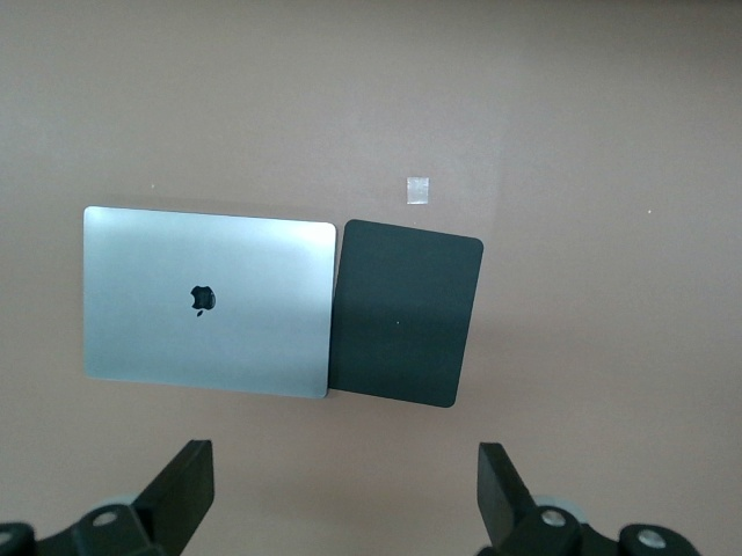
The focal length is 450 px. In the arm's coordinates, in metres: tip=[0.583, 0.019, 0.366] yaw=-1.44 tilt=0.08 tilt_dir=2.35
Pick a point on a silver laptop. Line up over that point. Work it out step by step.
Silver laptop: pixel (199, 300)
Going straight down, the gripper lands at: (385, 293)
Error right in the picture ~ -0.222 m
Error up in the picture ~ -0.005 m
Picture right, in the arm's axes = (cos(yaw), sin(yaw)) = (cos(-1.44), sin(-1.44)) = (0.130, -0.991)
Picture up, in the arm's axes = (-sin(yaw), cos(yaw)) = (0.991, 0.130)
Move = error right * picture right + error up * picture up = -0.222 * (0.130, -0.991) + (-0.005) * (0.991, 0.130) = (-0.034, 0.219) m
Goal = tip + move = (0.583, 0.019) + (-0.034, 0.219) = (0.549, 0.238) m
Length of the move = sqrt((-0.034)**2 + 0.219**2) = 0.222 m
Lined up to begin with (within 0.02 m)? 0.222 >= 0.02, so no
